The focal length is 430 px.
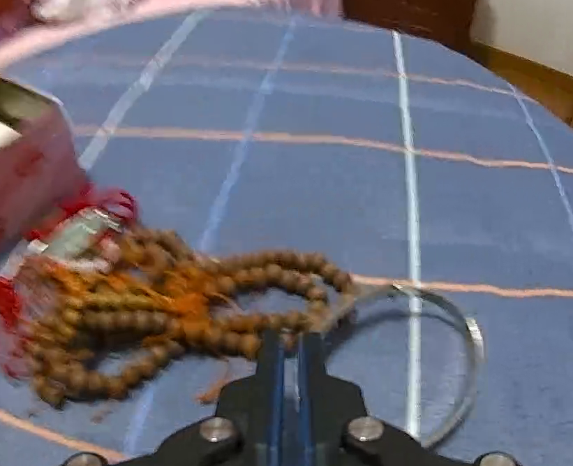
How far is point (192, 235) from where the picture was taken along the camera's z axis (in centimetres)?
19.3

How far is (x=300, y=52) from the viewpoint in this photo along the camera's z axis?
316mm

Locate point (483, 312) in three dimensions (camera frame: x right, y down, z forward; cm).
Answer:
(8.1, 3.3, 16.2)

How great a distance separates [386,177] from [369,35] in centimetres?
19.0

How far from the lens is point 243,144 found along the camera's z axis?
0.780ft

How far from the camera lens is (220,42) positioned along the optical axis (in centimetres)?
32.7

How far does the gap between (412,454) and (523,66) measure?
2.115 metres

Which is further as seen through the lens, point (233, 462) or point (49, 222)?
point (49, 222)

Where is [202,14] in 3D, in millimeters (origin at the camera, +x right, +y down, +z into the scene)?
(-81, -210, 369)

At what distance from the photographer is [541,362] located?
143 mm

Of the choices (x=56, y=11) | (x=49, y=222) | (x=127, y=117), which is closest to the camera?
(x=49, y=222)

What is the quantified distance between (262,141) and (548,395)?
19.3cm

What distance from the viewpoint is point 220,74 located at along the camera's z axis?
0.292 meters

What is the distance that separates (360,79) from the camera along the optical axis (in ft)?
0.943

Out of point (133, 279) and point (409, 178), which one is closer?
point (133, 279)

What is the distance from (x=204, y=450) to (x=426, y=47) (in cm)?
35.4

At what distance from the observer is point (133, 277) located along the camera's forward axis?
0.529ft

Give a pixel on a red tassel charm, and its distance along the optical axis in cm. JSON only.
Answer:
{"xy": [89, 214], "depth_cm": 18.6}

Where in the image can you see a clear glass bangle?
(459, 339)
